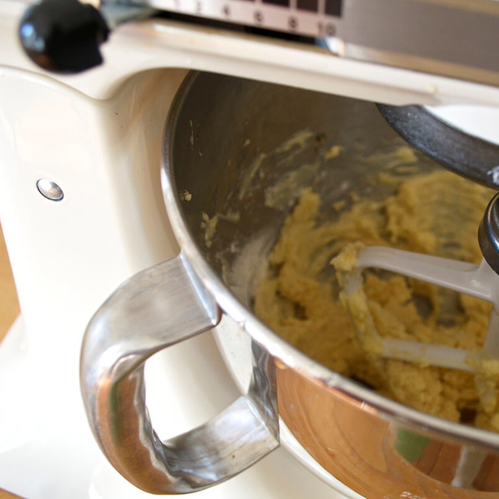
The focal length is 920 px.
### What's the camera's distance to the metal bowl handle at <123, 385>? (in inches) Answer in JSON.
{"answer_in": 11.7}

